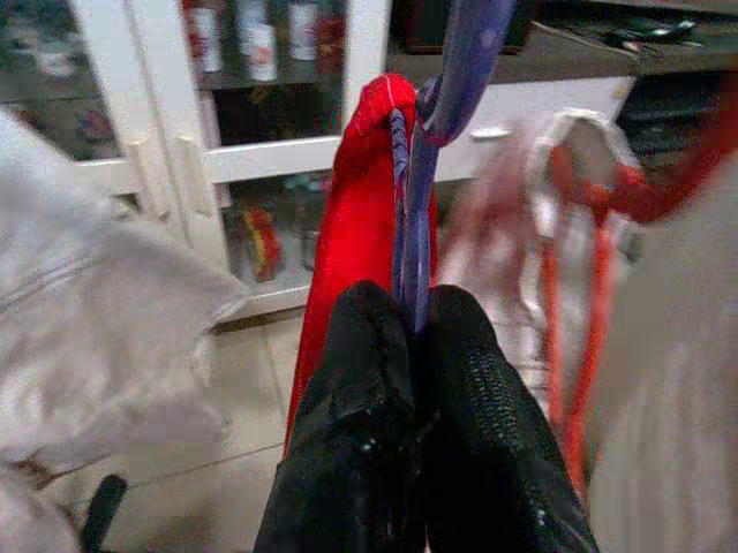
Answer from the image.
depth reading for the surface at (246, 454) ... 90.3 cm
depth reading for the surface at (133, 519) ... 81.6 cm
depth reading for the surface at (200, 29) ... 69.1 cm
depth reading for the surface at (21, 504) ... 31.9 cm
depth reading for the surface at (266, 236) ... 94.4 cm
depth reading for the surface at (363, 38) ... 72.1 cm
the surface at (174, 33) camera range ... 62.9 cm
